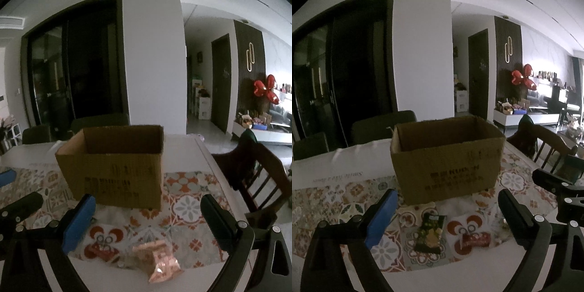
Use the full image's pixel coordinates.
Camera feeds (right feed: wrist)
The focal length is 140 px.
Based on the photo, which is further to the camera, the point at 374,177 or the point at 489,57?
the point at 489,57

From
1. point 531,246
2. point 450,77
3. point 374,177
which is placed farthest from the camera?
point 450,77

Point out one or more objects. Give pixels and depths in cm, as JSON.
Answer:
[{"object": "small red packet", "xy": [475, 239], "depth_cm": 20.0}, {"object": "dark green snack packet", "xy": [430, 236], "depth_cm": 22.2}, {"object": "open brown cardboard box", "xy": [449, 162], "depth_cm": 25.6}]

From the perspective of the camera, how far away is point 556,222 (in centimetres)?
19.3

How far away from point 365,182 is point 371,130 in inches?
13.85

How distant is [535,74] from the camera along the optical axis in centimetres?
215.8

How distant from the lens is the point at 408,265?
0.570 feet

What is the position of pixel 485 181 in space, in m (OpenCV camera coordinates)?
(0.113, 0.084, 0.307)

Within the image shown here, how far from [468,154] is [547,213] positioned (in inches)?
9.97

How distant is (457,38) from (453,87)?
2934 mm

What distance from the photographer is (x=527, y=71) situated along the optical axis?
2022mm

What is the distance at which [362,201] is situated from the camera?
0.32 m

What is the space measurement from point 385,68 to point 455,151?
1.33 meters

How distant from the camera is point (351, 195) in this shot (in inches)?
13.06

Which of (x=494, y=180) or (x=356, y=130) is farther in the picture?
(x=356, y=130)

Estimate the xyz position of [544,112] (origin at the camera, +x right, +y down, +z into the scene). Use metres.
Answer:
(2.350, -0.782, 2.344)

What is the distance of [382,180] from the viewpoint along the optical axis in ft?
1.28

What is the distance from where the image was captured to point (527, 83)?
1953 millimetres
